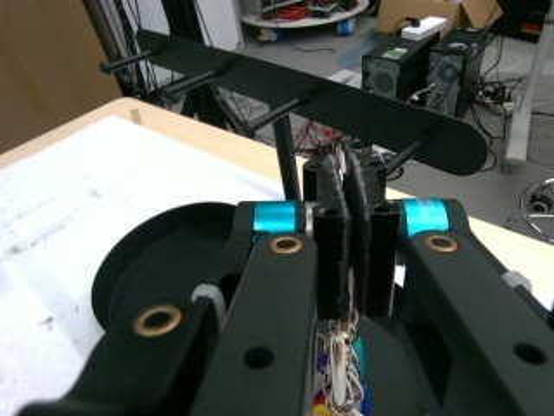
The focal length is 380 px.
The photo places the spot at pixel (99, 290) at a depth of 328mm.
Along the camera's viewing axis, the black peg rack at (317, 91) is 184mm out.
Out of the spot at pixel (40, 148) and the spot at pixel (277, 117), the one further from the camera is the spot at pixel (40, 148).
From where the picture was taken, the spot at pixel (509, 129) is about 1441mm away.
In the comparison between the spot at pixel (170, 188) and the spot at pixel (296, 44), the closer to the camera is the spot at pixel (170, 188).
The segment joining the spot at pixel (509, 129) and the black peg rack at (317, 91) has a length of 1583mm.
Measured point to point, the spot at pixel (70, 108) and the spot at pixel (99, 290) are 1722mm apart.
